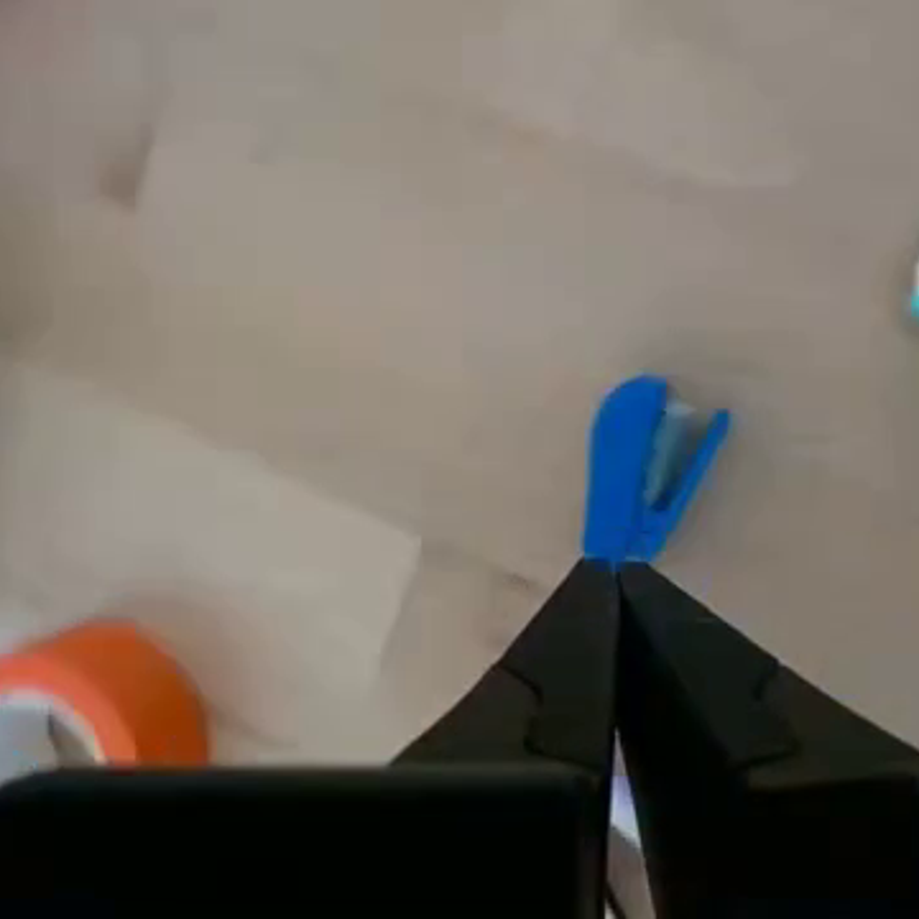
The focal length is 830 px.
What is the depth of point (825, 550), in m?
0.172
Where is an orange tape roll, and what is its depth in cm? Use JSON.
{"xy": [67, 723], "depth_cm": 20.9}
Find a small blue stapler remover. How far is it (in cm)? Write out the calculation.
Location: (644, 465)
Edges: (587, 449), (690, 500)
Span in the image = √((690 - 587)² + (500 - 449)²) = 115 px
Actual span ≈ 2.3 cm
Depth = focal length · actual span / span in the image = 830 · 2.3 / 115 = 16.6 cm
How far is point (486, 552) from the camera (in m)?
0.191
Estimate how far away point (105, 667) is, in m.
0.201
